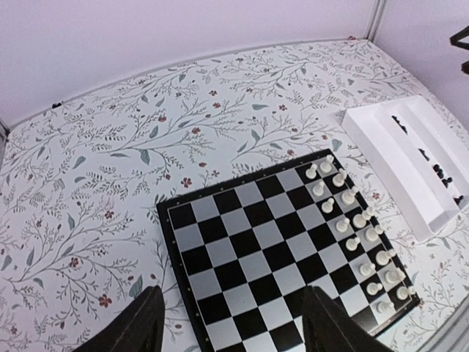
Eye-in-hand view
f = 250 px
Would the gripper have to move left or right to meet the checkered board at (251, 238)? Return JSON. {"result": "right"}
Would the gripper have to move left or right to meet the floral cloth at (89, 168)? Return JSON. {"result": "left"}
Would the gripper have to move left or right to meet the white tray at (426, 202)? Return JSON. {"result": "right"}
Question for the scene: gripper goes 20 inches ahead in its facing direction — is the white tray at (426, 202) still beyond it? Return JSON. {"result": false}
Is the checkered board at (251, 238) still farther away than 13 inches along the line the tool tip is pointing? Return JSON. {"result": false}
